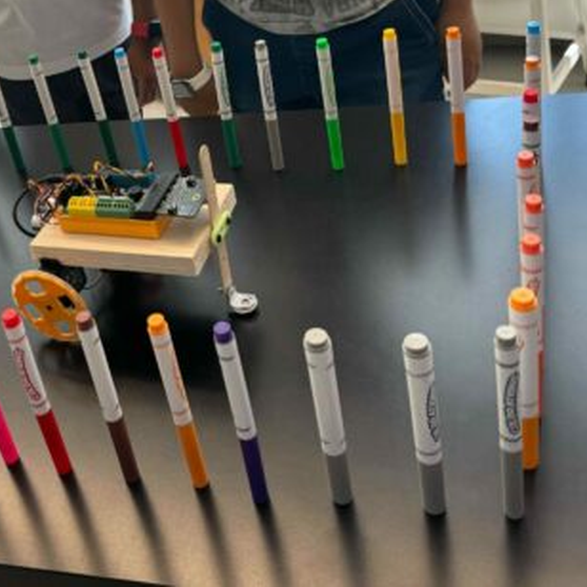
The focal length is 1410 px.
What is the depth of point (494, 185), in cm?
132.9
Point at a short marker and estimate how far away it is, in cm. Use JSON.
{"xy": [425, 422], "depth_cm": 96.8}
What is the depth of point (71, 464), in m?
1.128
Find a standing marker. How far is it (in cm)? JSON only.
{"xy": [509, 420], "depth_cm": 95.7}
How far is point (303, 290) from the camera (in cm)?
125.3
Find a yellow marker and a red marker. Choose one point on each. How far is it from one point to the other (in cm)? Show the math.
Yellow marker: at (178, 399), depth ~ 103.8 cm
Red marker: at (35, 389), depth ~ 107.4 cm
Difference in the image plane ~ 10.9 cm
Depth difference = 107.4 - 103.8 = 3.6 cm
Distance = sqrt(difference in the image plane**2 + depth difference**2) = sqrt(10.9**2 + 3.6**2) = 11.5 cm
